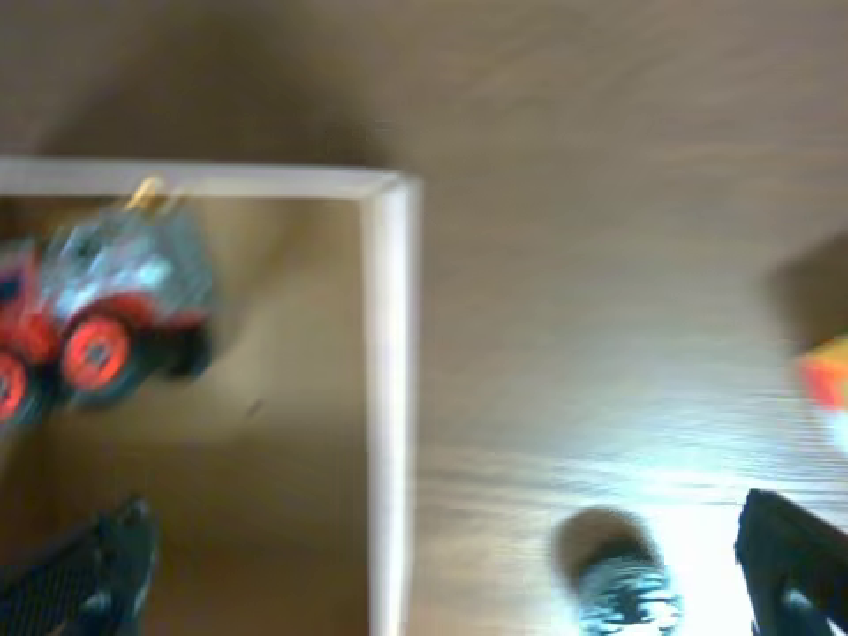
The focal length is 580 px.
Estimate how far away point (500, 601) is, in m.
0.30
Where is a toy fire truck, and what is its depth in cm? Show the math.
Location: (87, 311)
Edge pixels: (51, 240), (106, 404)
Apparent size = √((106 − 51)² + (404 − 240)²) = 173 px
True size ≈ 6.9 cm
Distance = focal length × true size ÷ apparent size = 580 × 6.9 ÷ 173 = 23.1 cm
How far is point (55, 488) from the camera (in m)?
0.28
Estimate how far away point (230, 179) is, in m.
0.26
